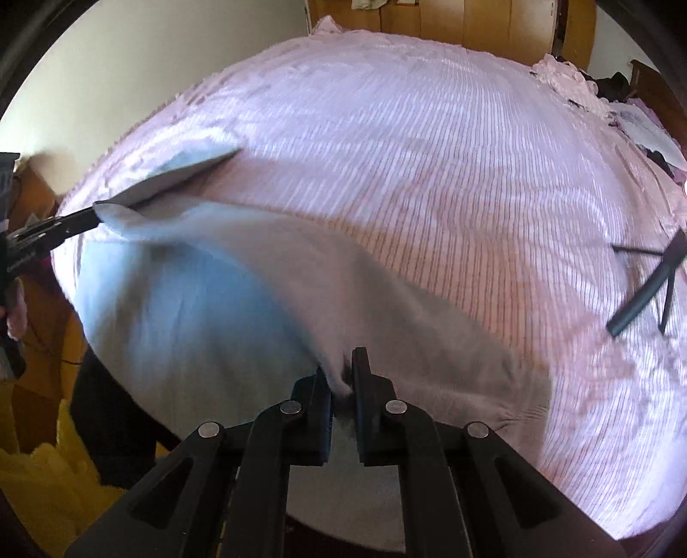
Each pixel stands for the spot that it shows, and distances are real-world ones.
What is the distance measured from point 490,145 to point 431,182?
0.475 ft

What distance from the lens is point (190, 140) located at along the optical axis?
383 millimetres

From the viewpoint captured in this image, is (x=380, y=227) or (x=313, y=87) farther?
(x=313, y=87)

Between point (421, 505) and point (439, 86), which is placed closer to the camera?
point (421, 505)

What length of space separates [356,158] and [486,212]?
0.156m

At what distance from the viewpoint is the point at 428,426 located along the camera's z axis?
68mm

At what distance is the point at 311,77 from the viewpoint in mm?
473

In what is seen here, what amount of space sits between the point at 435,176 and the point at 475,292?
0.460 ft

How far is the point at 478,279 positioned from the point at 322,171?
7.69 inches

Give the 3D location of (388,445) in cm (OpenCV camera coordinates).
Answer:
(1.4, 4.7, 6.6)

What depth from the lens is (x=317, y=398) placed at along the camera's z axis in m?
0.088

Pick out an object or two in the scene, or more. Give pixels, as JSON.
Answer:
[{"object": "pale pants", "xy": [193, 309]}]

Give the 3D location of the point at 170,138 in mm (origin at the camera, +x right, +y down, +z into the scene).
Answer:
(-369, -315, 411)

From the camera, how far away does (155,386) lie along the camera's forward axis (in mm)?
156

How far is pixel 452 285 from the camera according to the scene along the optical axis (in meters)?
0.193

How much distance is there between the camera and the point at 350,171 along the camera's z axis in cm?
26.8

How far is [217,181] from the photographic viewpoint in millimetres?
293

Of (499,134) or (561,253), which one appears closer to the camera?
(561,253)
